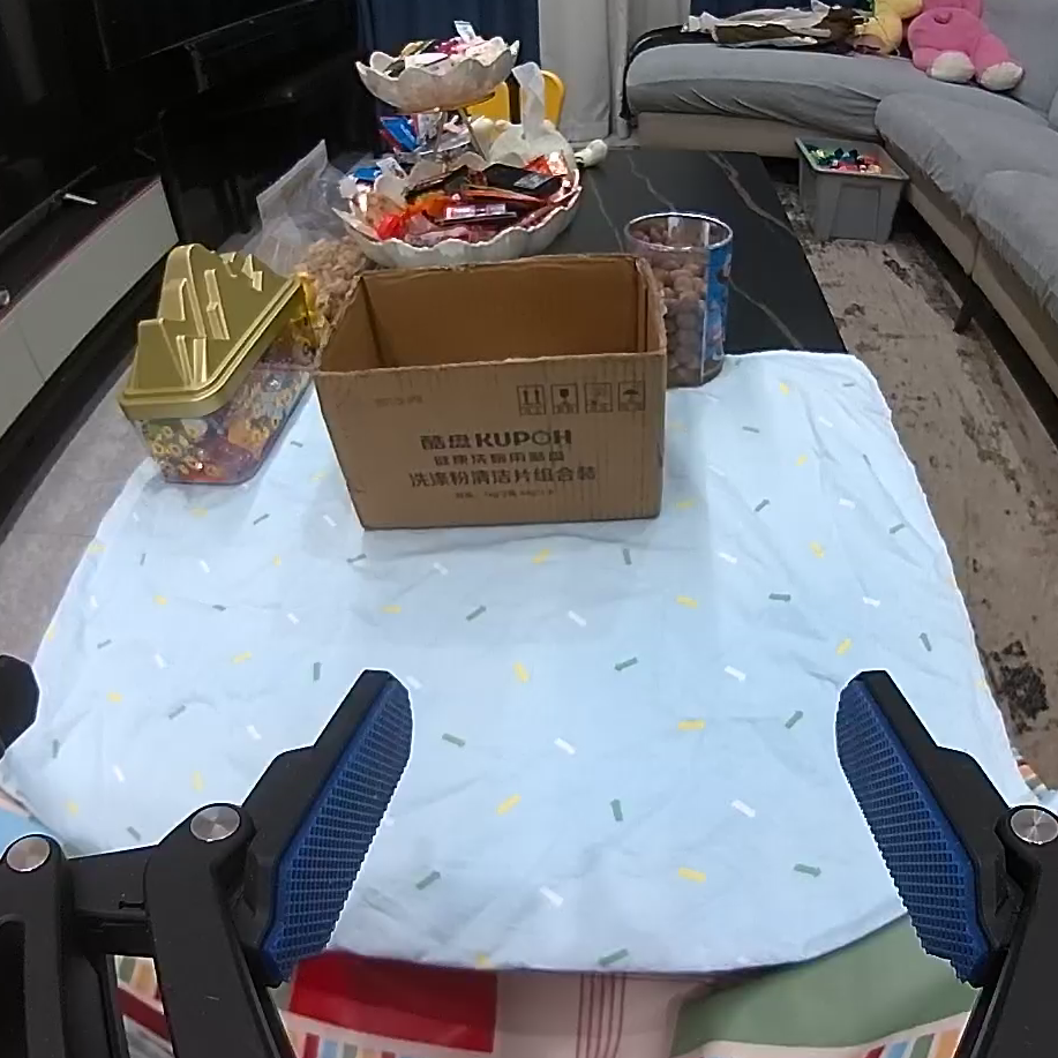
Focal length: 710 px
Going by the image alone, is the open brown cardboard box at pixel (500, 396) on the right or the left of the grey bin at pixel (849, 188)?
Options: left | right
left

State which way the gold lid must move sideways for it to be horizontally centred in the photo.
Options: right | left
right

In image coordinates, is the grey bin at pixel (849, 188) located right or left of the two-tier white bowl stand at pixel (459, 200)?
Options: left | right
right

